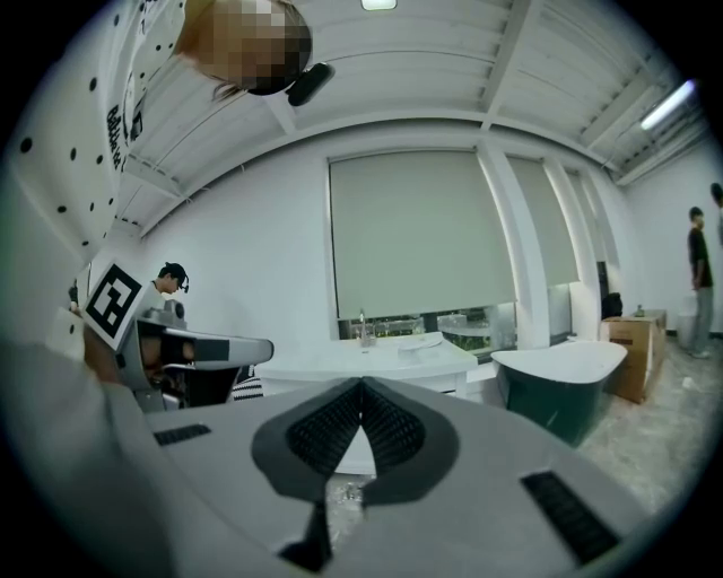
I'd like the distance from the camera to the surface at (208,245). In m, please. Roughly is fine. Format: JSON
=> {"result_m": 1.39}
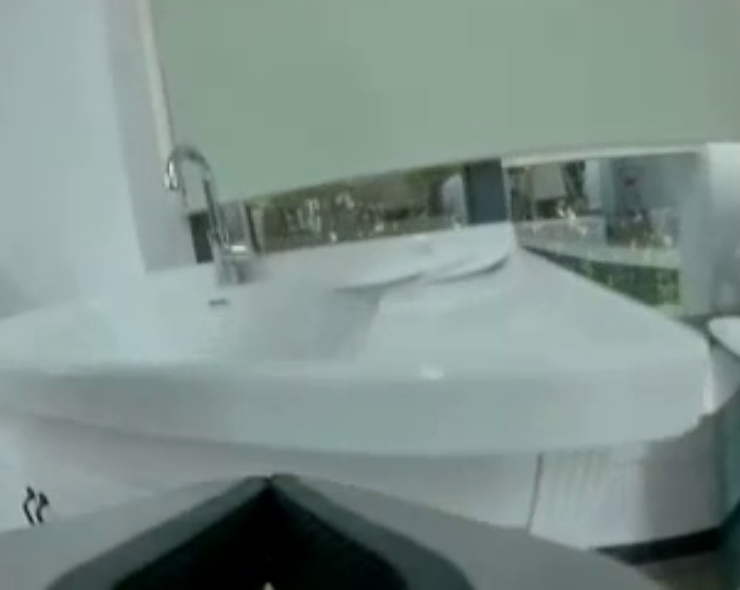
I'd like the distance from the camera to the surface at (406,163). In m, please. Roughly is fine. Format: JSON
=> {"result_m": 0.79}
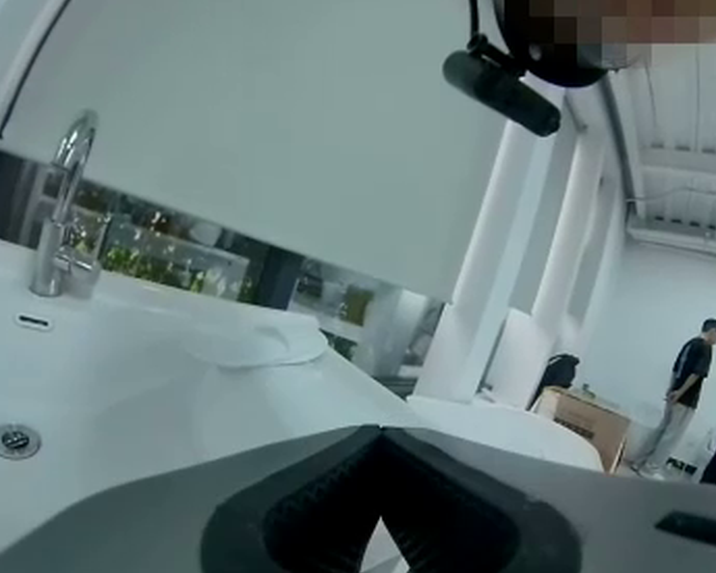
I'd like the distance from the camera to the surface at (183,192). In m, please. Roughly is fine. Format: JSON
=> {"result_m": 0.63}
